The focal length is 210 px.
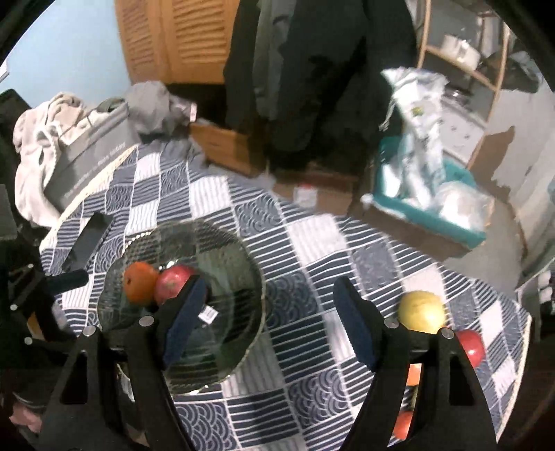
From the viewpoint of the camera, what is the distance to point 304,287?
0.877 ft

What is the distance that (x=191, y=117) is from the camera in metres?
0.831

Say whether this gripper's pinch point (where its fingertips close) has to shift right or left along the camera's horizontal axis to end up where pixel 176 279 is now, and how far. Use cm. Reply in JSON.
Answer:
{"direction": "left", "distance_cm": 11.1}

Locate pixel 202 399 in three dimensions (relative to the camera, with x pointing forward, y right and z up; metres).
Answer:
(0.187, -0.081, -0.213)

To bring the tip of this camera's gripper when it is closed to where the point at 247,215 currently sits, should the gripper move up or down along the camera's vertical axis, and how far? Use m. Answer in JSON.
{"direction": "up", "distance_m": 0.050}

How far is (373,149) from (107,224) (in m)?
0.669

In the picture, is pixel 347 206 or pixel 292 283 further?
pixel 347 206

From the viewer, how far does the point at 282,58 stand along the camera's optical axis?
0.381m

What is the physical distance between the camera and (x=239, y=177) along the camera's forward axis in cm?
92.9

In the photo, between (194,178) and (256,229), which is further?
(194,178)

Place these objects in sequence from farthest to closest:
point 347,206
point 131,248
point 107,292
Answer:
point 347,206 > point 131,248 > point 107,292

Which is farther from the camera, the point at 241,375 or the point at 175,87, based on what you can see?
the point at 175,87

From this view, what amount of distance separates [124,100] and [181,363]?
775 mm

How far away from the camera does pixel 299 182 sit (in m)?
0.735

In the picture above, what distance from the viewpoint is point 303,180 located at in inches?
29.01

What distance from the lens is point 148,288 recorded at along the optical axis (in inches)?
9.79

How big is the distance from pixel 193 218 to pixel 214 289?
0.440ft

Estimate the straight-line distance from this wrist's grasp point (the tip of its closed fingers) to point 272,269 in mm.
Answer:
169

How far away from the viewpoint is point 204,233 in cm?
34.3

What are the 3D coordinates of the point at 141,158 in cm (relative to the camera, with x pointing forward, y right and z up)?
(45.0, -31.9, 16.7)

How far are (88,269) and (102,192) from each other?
0.640ft

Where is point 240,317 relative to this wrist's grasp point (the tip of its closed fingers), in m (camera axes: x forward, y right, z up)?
(0.130, -0.037, -0.084)

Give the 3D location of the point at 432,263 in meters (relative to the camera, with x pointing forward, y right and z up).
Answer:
(0.272, 0.270, -0.065)

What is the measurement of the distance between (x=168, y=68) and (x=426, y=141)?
3.056ft

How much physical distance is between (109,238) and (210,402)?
345 millimetres

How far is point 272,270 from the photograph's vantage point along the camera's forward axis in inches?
11.64

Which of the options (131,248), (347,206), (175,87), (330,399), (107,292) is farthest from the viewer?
(175,87)
